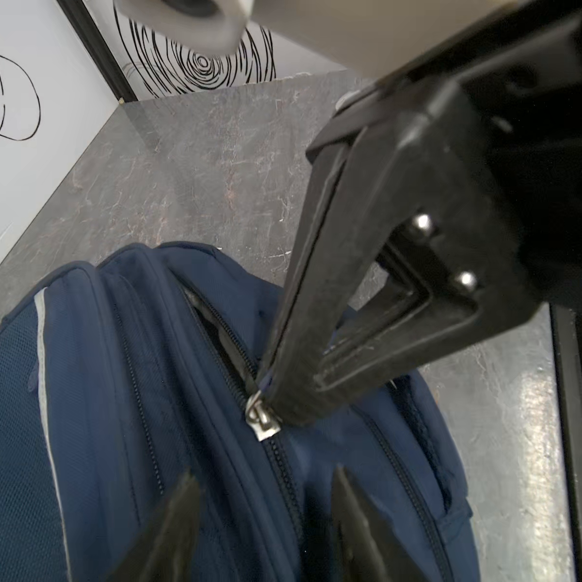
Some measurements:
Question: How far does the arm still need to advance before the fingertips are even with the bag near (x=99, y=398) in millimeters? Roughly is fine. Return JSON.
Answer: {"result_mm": 41}

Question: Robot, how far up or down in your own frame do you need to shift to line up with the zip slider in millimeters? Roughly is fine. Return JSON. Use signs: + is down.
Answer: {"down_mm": -9}

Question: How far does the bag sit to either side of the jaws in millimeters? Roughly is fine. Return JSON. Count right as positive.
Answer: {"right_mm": -67}

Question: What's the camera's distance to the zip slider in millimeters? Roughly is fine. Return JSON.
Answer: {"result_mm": 104}

